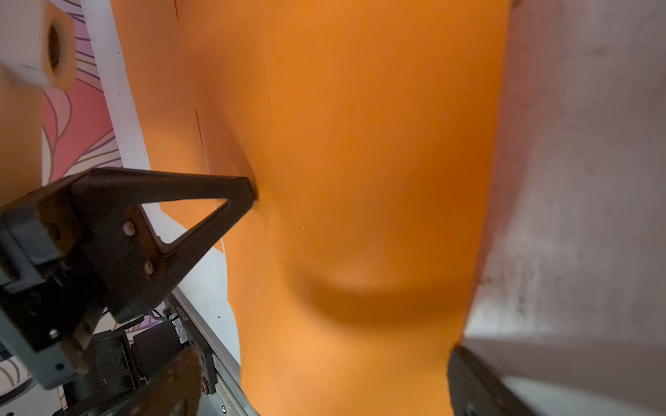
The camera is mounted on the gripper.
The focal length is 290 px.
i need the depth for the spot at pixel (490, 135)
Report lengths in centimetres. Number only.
7.5
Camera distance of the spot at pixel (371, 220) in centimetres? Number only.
10.7
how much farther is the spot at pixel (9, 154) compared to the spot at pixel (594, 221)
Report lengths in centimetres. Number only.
5.1
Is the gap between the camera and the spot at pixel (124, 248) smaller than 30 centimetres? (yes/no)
Yes.
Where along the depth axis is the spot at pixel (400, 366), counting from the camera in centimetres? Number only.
11.8
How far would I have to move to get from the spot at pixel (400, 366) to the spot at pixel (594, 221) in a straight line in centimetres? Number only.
8.4
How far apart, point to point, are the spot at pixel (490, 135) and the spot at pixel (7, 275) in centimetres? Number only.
16.5
